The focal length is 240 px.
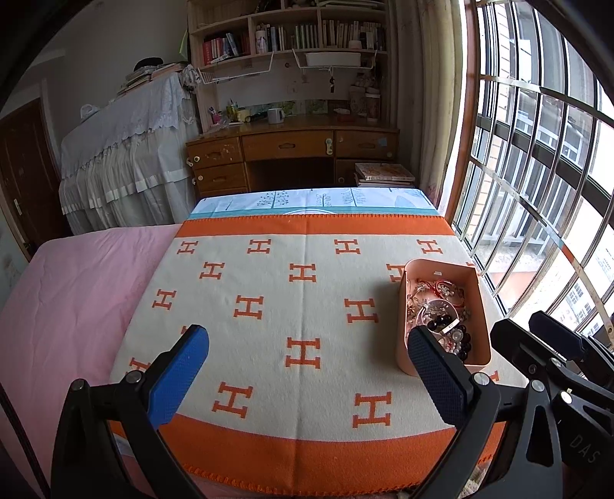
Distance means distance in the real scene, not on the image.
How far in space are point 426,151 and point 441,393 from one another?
0.926m

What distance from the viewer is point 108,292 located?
1.844 ft

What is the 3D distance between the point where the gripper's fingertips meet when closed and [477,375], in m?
0.094

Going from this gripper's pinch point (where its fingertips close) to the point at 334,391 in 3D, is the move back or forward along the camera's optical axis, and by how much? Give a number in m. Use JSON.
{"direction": "forward", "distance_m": 0.126}

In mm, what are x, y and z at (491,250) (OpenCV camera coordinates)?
(768, -43, 757)

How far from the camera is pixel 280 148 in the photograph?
1.149 metres

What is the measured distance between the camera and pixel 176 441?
0.201 meters

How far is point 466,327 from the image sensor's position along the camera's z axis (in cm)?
28.9

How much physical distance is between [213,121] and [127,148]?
628 mm

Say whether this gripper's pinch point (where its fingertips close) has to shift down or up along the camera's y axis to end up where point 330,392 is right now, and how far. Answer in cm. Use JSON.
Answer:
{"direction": "down", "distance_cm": 12.7}

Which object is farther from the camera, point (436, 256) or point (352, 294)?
point (436, 256)

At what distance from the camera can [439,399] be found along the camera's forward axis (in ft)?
0.227

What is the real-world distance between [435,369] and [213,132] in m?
1.549

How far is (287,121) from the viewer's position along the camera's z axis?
1.245 metres

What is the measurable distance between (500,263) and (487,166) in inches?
15.41

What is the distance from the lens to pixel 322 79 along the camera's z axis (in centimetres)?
126.7

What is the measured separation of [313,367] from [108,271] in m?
0.812

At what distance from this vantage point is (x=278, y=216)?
1.801ft

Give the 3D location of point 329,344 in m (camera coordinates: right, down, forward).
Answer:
(0.032, 0.115, 0.307)

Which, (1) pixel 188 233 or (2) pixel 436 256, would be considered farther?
(1) pixel 188 233

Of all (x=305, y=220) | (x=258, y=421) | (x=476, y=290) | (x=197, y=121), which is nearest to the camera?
(x=258, y=421)

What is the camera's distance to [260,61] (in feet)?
3.541

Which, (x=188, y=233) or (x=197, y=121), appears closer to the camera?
(x=188, y=233)

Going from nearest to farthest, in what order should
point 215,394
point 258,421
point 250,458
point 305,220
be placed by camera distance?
point 250,458 → point 258,421 → point 215,394 → point 305,220

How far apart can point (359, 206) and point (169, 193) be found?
119.9 centimetres

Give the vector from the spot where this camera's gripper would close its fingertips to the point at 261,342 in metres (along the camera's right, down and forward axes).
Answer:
(-0.061, 0.080, 0.184)

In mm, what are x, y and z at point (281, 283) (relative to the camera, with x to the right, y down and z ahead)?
(-41, 39, 394)
